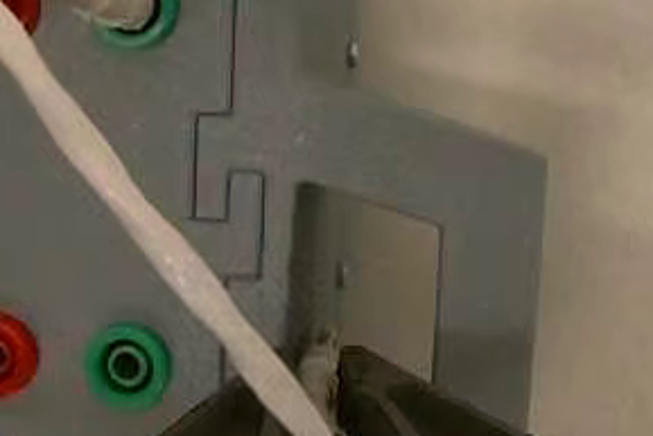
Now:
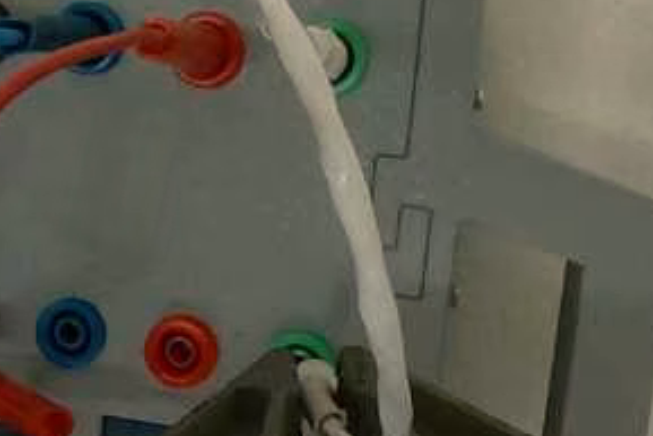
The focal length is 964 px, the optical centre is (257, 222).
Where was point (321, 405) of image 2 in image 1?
on the gripper
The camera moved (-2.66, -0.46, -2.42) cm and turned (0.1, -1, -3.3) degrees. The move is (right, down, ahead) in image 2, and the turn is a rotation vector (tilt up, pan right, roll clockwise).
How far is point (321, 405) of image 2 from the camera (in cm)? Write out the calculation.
In image 1: it moves with the camera, so can't triangulate
Depth ≈ 13.5 cm
